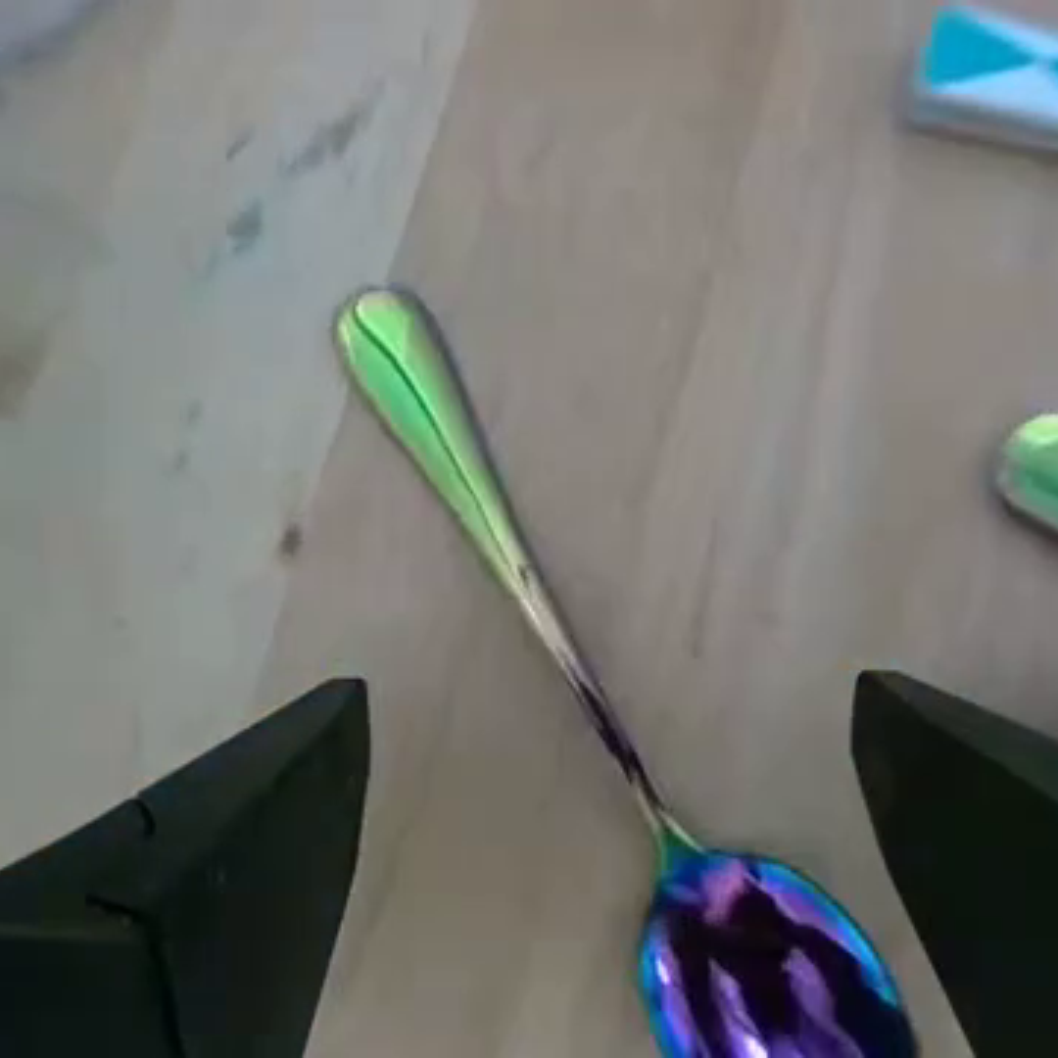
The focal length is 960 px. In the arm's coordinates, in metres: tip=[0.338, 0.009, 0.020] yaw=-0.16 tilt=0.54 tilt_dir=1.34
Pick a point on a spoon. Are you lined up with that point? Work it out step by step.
Spoon: pixel (539, 621)
Spot straight below the gripper: (581, 706)
Error right in the picture: about -0.006 m
Error up in the picture: about 0.012 m
Picture right, in the arm's axes = (cos(yaw), sin(yaw)) = (cos(-0.16), sin(-0.16)) = (0.987, -0.159)
Picture up, in the arm's axes = (-sin(yaw), cos(yaw)) = (0.159, 0.987)
Move = error right * picture right + error up * picture up = -0.006 * (0.987, -0.159) + 0.012 * (0.159, 0.987) = (-0.004, 0.013) m
Target = tip + move = (0.338, 0.009) + (-0.004, 0.013) = (0.334, 0.022) m
Distance to move = sqrt((-0.004)^2 + 0.013^2) = 0.014 m
Lined up (within 0.02 m)? 0.014 < 0.02, so yes
